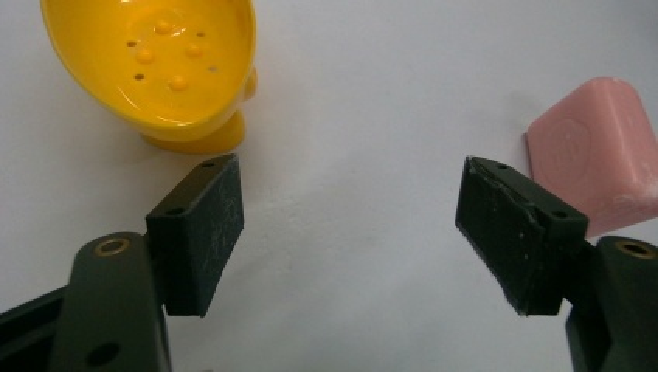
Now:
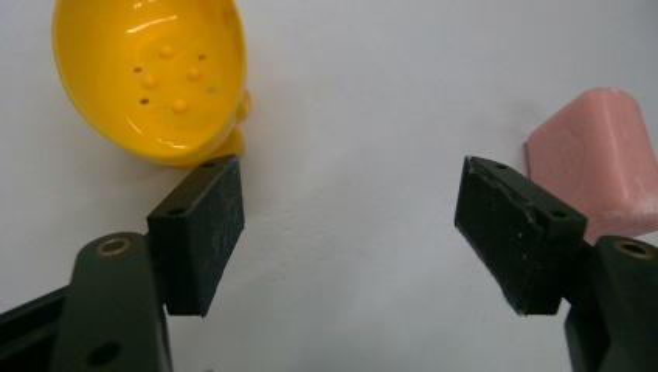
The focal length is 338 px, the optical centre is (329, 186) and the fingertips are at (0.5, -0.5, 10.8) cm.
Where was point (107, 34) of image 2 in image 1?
[100, 2]
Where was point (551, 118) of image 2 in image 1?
[552, 108]
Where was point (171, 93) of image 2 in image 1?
[169, 70]
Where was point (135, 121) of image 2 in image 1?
[131, 97]
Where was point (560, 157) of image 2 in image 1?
[564, 145]
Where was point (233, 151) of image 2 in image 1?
[233, 139]
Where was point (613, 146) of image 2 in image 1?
[619, 132]
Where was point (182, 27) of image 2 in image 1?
[180, 2]
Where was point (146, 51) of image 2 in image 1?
[141, 25]
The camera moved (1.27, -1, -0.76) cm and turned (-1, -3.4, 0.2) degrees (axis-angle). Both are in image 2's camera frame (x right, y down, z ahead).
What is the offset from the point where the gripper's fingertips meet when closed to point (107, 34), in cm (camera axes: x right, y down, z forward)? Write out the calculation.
Same point in image 1: (100, 2)
Lens distortion: small
Without the rotation = (100, 2) rotated by (1, 3.4, -0.2) degrees = (126, 2)
Shift in y = 2 - 34 = -32 px
Pixels from centre = 2 - 186 = -184 px
Depth = (focal length * move down - pixels from centre * move ahead) / shift = (338 * (-1) - (-184) * (-0.76)) / (-32) = (-338 - 139.84) / (-32) = -477.84 / (-32) = 14.9 cm
Right of the camera ~ -9.9 cm
Down from the camera ~ -6.8 cm
Offset = (right, down, depth) - fingertips = (-9.9, -6.8, 14.9) - (0.5, -0.5, 10.8) = (-10.4, -6.3, 4.1) cm
Between the fingers? no
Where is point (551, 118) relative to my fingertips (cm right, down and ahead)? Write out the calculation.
Same point in image 1: (552, 108)
Lens distortion: small
Without the rotation = (552, 108) rotated by (1, 3.4, -0.2) degrees = (583, 97)
Shift in x = 583 - 551 = 32 px
Pixels from centre = 583 - 329 = 254 px
Depth = (focal length * move right - pixels from centre * move ahead) / shift = (338 * 1.27 - 254 * (-0.76)) / 32 = (429.26 - (-193.04)) / 32 = 622.3 / 32 = 19.4 cm
Right of the camera ~ 12.9 cm
Down from the camera ~ -3.9 cm
Offset = (right, down, depth) - fingertips = (12.9, -3.9, 19.4) - (0.5, -0.5, 10.8) = (12.4, -3.4, 8.6) cm
Between the fingers? no
